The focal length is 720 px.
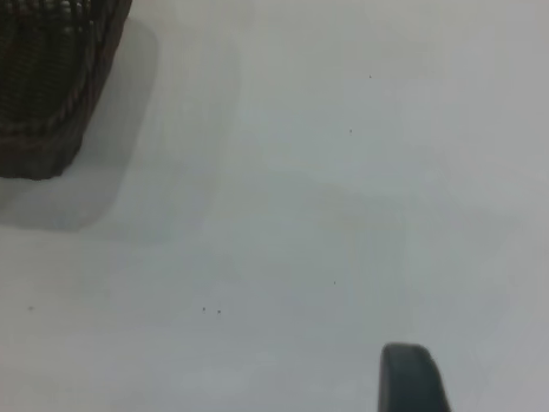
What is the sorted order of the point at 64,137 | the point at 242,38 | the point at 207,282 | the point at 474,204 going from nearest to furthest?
the point at 64,137 → the point at 207,282 → the point at 474,204 → the point at 242,38

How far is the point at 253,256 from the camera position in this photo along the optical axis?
480 millimetres

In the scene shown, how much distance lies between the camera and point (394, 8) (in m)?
0.62

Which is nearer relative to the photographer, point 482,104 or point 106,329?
point 106,329

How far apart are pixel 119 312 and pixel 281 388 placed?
0.11 metres

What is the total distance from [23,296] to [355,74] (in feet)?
0.99

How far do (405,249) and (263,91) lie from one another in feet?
0.55

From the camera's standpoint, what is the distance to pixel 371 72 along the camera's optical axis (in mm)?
575

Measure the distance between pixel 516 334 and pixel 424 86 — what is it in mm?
210

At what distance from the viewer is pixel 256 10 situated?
0.60 meters

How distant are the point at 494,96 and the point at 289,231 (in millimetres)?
209

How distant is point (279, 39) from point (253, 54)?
2.8cm

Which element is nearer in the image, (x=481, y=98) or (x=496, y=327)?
(x=496, y=327)

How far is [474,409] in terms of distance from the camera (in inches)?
17.26

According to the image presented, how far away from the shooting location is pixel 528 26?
0.62 metres

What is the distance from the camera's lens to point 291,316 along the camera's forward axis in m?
0.46

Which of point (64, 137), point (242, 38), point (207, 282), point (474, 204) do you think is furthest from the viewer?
point (242, 38)

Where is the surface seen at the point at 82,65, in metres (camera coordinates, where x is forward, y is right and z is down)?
(0.425, -0.114, -0.083)

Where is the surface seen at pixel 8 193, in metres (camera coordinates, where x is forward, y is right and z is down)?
(0.490, -0.181, -0.009)

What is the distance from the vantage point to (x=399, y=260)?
48.8 centimetres

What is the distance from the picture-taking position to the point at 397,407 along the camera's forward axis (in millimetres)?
103

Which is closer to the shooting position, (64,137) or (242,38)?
(64,137)

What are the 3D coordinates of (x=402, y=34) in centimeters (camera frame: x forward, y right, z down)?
(60.0, 10.5, -14.2)
